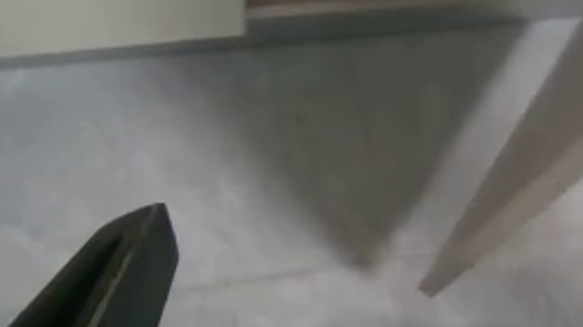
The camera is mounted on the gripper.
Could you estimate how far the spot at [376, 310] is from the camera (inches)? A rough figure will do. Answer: 30 inches
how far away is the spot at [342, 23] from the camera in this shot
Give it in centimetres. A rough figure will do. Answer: 80 centimetres
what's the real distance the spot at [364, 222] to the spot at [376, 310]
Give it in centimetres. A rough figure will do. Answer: 10 centimetres
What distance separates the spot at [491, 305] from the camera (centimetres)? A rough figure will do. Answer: 76 centimetres
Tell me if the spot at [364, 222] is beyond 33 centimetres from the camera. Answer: Yep
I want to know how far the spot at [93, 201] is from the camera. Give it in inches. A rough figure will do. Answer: 31 inches
